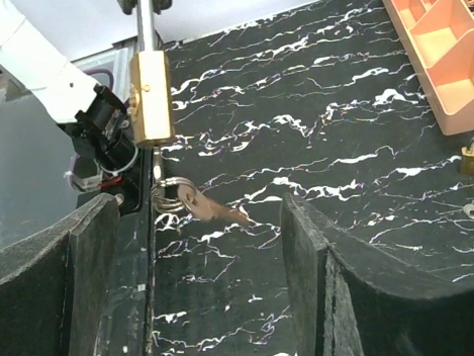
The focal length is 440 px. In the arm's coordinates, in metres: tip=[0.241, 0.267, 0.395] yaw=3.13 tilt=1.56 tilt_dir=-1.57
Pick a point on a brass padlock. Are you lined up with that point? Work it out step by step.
Brass padlock: at (151, 96)
Where the gripper would land if lowered vertically: (198, 202)
Gap right in the picture ≈ 0.001 m
Gap up in the picture ≈ 0.010 m
Picture right, in the arm's axes = (cos(yaw), sin(yaw)) = (cos(3.13), sin(3.13)) = (-1.000, 0.012)
Picture up, in the arm's axes = (-sin(yaw), cos(yaw)) = (-0.012, -1.000)
Move = gap right × picture right + gap up × picture up = 0.001 × (-1.000, 0.012) + 0.010 × (-0.012, -1.000) = (-0.001, -0.010) m
New position = tip + move = (0.241, 0.267) + (-0.001, -0.010) = (0.240, 0.257) m
Length of the move = √((-0.001)² + (-0.010)²) = 0.010 m
Lined up (within 0.02 m)? 0.010 < 0.02, so yes
